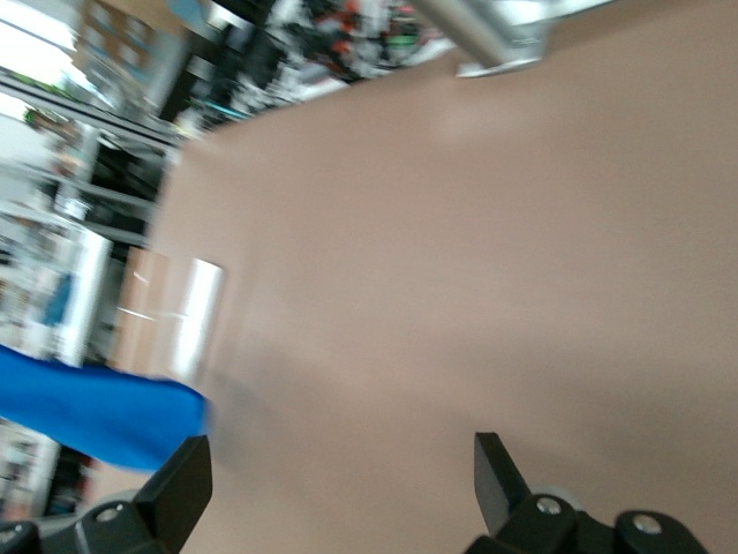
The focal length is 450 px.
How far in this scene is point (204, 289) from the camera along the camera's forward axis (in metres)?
0.837

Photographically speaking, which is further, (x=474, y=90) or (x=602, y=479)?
(x=474, y=90)

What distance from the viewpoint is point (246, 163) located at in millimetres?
827

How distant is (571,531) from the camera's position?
9.6 cm

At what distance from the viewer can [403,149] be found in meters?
0.502

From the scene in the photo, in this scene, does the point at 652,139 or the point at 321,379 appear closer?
the point at 652,139

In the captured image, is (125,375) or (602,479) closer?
(602,479)

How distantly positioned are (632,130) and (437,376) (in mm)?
247

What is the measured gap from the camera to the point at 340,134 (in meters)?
0.605

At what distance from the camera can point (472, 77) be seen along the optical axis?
443mm

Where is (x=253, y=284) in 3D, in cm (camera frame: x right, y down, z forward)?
(-18.7, 0.9, 70.4)

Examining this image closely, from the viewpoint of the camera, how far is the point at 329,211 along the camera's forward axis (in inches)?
23.10

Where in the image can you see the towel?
[98,409]

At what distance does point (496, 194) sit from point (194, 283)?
677mm

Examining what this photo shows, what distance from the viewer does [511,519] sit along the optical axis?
0.101m

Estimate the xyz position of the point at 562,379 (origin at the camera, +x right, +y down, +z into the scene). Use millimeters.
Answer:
(137, 72, 319)

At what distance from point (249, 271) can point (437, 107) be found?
1.330ft

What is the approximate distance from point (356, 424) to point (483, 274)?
0.686ft
